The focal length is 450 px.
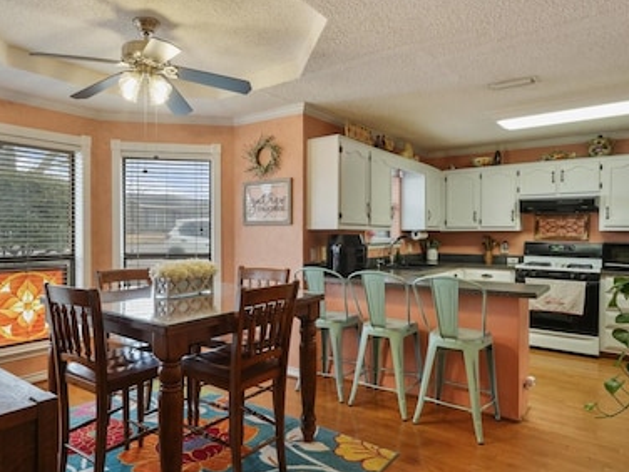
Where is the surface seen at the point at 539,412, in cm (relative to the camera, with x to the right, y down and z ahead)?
(153, 123, 337)

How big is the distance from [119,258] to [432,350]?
273 centimetres

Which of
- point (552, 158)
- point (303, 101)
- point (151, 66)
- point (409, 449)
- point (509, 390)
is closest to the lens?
point (151, 66)

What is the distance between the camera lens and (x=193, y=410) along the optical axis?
271cm

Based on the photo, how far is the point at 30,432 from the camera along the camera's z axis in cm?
94

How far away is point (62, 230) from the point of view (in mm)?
3569

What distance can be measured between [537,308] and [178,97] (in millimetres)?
4268

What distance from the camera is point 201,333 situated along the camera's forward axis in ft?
6.36

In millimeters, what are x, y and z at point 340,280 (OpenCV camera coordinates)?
(177, 348, 3578)

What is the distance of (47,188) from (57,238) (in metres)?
0.43

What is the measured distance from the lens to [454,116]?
451 centimetres

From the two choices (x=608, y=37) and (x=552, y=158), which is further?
(x=552, y=158)

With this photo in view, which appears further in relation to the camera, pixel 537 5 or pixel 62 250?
pixel 62 250

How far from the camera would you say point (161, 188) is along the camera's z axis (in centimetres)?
406

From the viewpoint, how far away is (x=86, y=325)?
6.03ft

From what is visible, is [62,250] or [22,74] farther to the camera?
[62,250]

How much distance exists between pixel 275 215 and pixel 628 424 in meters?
2.92

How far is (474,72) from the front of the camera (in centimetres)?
331

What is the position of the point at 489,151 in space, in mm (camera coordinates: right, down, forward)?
(2150, -1067, 6061)

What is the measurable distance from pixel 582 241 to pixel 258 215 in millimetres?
3732

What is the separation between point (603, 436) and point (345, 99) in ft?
9.65

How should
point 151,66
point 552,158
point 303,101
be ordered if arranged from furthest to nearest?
1. point 552,158
2. point 303,101
3. point 151,66

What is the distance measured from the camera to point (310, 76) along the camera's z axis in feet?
10.7
